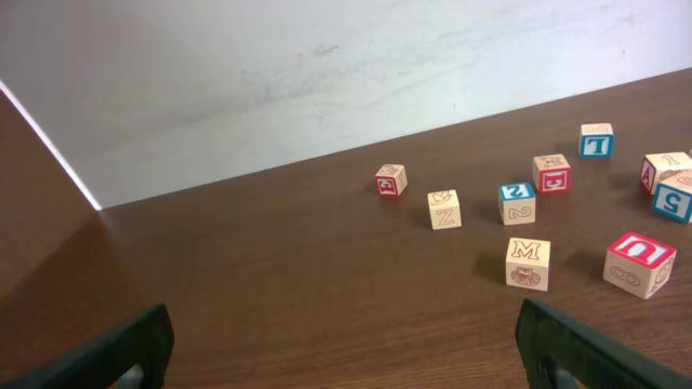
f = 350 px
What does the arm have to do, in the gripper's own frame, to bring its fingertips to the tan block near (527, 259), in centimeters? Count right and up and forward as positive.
(14, -9, 15)
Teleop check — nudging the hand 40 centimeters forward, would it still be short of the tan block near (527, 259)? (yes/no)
No.
